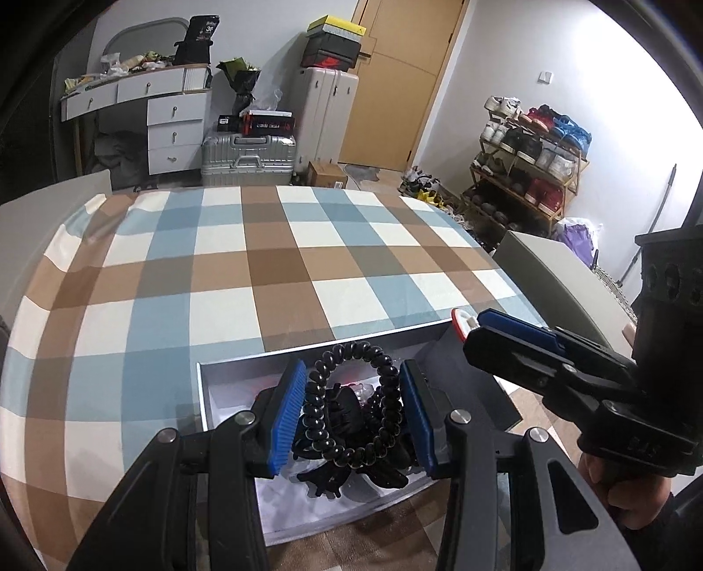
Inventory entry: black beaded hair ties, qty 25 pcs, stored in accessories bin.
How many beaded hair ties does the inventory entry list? The entry lists 25 pcs.
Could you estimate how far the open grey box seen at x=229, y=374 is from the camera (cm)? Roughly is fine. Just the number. 14
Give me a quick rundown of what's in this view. A gripper with blue pads is holding a ring of dark beads over a container with other dark items in it, all on a checked tablecloth. A second gripper comes in from the right with a hand behind it. In the background there's a white desk with drawers, some luggage, a wooden door and a rack of footwear.
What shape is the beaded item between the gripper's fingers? A round ring
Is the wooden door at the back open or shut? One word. Shut
